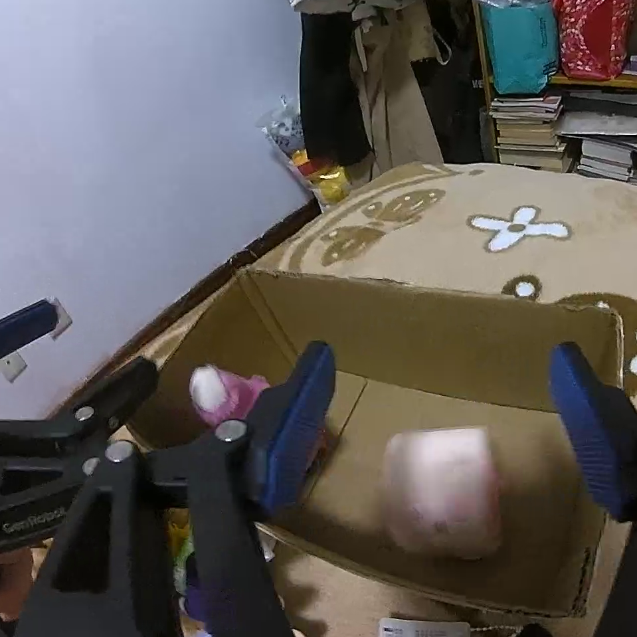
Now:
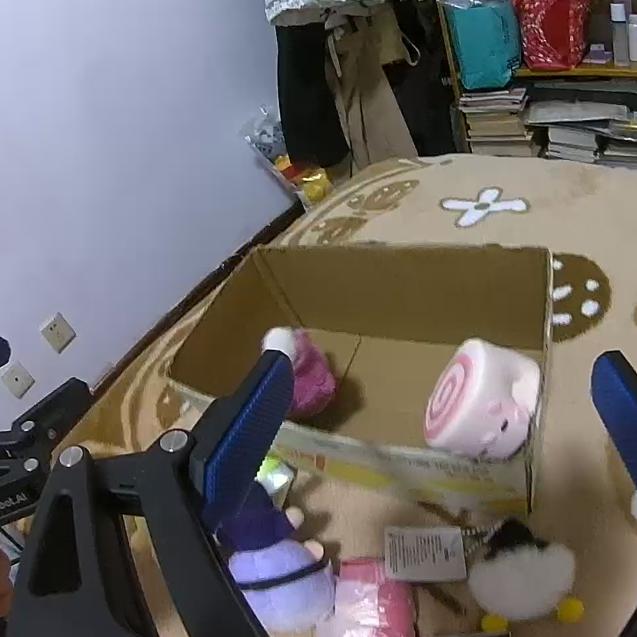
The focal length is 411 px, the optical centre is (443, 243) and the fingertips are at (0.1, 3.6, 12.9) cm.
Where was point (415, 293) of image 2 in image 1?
[437, 343]
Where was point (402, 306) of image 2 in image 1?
[419, 355]
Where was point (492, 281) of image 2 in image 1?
[537, 339]
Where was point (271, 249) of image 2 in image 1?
[263, 272]
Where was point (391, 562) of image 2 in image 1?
out of view
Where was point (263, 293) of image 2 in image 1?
[252, 320]
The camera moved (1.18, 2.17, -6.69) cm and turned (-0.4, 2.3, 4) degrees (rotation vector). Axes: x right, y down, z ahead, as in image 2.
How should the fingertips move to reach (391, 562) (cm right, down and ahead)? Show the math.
In image 1: out of view, so can't triangulate
Estimated depth ≈ 19.3 cm
Right of the camera ≈ -3.1 cm
Down from the camera ≈ 19.4 cm
Offset = (right, down, depth) − fingertips = (-3.1, 19.4, 19.3) − (0.1, 3.6, 12.9) = (-3.2, 15.8, 6.4) cm
Would closing now pinch that exact spot? no
